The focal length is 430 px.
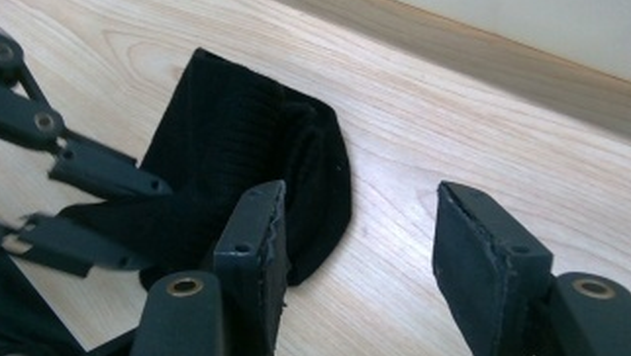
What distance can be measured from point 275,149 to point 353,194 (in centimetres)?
3.7

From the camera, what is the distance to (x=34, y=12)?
30.6cm

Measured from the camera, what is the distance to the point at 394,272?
0.158 meters

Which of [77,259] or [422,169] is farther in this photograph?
[422,169]

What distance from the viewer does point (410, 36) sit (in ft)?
0.661

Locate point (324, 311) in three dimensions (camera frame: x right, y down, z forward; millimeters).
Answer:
(3, 51, 159)

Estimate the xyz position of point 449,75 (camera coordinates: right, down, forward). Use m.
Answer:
(0.059, -0.045, 0.187)

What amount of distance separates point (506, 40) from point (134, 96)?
19.2cm

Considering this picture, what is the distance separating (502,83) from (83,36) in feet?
0.833

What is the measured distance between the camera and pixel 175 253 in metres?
0.146

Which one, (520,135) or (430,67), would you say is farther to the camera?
(430,67)

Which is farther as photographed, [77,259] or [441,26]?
[441,26]

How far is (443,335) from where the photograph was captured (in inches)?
5.70

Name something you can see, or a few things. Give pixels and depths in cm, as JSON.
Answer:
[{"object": "cloth", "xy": [245, 149], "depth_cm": 16.1}]

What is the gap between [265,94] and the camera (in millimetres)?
165

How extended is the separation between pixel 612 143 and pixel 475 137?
4.9 cm

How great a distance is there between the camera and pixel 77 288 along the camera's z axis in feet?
0.642

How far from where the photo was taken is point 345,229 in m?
0.170
